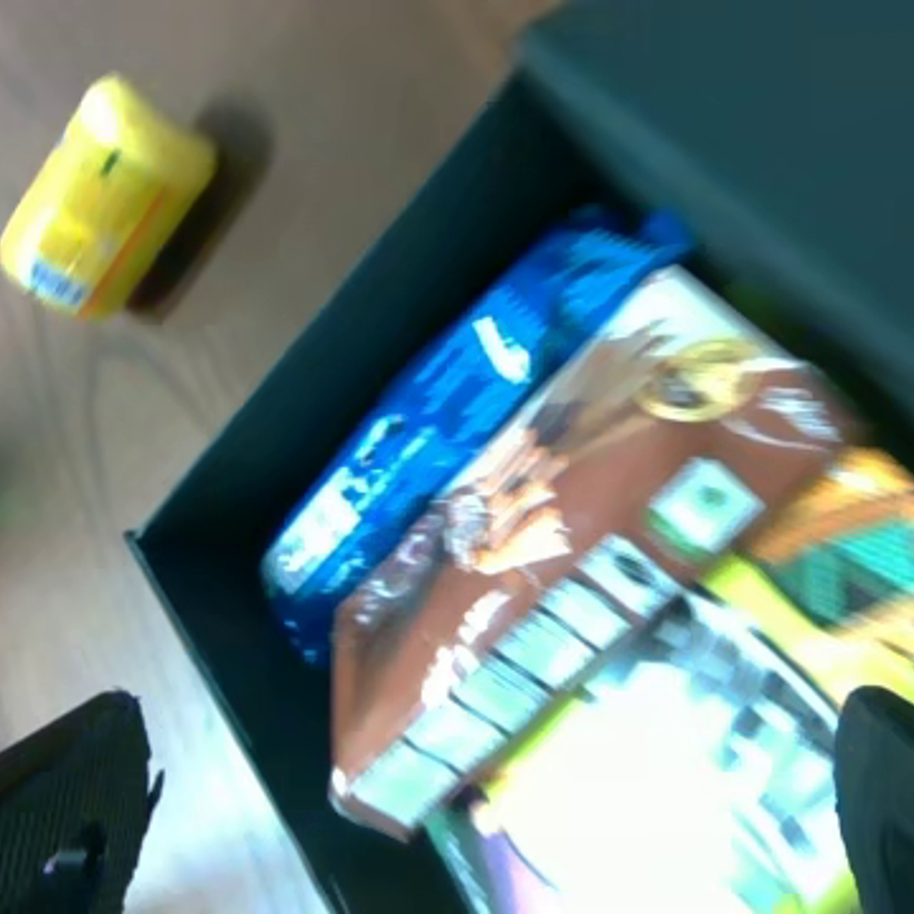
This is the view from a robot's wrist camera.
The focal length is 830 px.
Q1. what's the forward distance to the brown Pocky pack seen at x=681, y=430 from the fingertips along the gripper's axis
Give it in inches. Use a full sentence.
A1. The approach-axis offset between the TCP and the brown Pocky pack seen at x=681, y=430 is 3.7 inches.

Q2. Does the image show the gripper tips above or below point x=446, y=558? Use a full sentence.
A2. In the image, the gripper tips are below point x=446, y=558.

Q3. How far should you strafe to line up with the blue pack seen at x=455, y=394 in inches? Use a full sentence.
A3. Compared with the fingertips, the blue pack seen at x=455, y=394 sits off to the side by 0.3 inches to the left.

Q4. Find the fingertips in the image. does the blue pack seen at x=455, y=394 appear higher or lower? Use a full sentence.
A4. The blue pack seen at x=455, y=394 is higher in the image.

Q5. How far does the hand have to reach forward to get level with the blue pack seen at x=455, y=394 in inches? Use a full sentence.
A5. The approach-axis offset between the TCP and the blue pack seen at x=455, y=394 is 6.2 inches.

